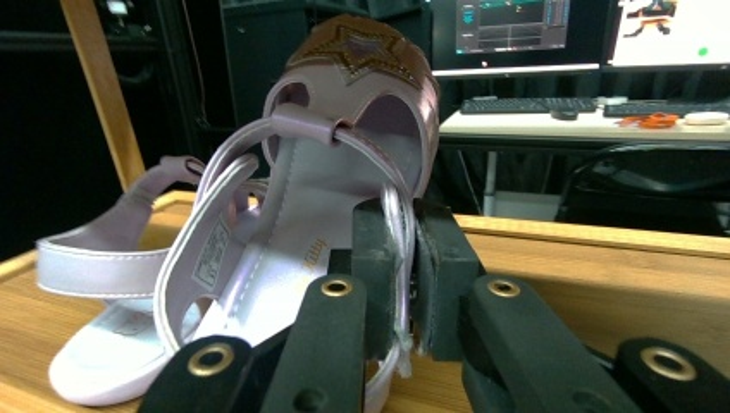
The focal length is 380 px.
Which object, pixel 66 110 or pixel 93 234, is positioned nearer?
pixel 93 234

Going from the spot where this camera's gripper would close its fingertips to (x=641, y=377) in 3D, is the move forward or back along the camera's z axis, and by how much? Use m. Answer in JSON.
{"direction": "back", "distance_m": 0.059}

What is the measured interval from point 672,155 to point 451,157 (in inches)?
42.99

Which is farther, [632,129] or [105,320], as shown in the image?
[632,129]

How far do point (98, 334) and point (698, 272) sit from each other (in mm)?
292

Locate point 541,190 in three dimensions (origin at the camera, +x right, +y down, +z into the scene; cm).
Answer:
(79.1, -7.1, 166.7)

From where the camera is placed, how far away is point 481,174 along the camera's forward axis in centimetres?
187.5

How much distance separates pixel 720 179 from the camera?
0.859m

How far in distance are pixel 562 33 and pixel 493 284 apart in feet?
4.972

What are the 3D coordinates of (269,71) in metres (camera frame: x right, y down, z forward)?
(-0.349, -0.496, 1.375)

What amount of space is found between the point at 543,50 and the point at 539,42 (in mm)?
32

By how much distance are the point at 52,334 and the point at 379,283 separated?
0.622 feet

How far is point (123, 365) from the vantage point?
135mm

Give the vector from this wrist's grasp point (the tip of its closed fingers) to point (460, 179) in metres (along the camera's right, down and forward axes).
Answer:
(0.491, -0.143, 1.833)

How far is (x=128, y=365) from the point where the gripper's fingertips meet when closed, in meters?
0.109

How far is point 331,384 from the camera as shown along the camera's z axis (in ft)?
0.168

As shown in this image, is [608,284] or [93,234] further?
[608,284]

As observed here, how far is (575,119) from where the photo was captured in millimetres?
1122

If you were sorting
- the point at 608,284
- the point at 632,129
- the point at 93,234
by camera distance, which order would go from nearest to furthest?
the point at 93,234 → the point at 608,284 → the point at 632,129

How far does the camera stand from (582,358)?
54 millimetres

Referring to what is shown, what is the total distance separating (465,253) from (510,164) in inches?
67.01

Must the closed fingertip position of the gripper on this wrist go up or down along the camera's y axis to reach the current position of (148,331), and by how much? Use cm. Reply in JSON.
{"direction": "down", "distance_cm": 4.6}

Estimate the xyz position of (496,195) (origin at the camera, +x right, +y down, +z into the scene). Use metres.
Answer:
(0.555, -0.045, 1.567)

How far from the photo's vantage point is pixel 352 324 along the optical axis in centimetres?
6.3

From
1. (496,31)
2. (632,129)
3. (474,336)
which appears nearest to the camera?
(474,336)

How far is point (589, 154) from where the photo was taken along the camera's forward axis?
0.882 meters

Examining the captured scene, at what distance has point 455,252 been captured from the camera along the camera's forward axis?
0.081 metres
